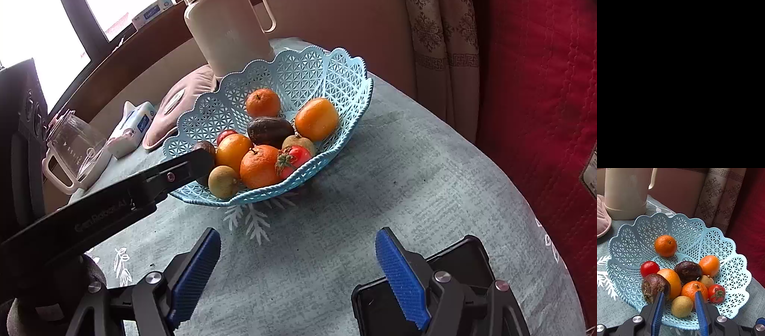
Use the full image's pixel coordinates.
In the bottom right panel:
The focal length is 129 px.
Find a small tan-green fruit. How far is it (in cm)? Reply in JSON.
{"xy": [682, 306], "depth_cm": 13.9}
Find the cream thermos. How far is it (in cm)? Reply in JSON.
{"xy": [629, 176], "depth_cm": 23.0}
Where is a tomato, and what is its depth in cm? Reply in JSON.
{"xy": [717, 293], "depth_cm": 16.4}
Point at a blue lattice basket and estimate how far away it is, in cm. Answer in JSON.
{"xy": [622, 241], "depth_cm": 18.4}
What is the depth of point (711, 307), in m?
0.096
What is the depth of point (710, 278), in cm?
19.4
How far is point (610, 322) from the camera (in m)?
0.136
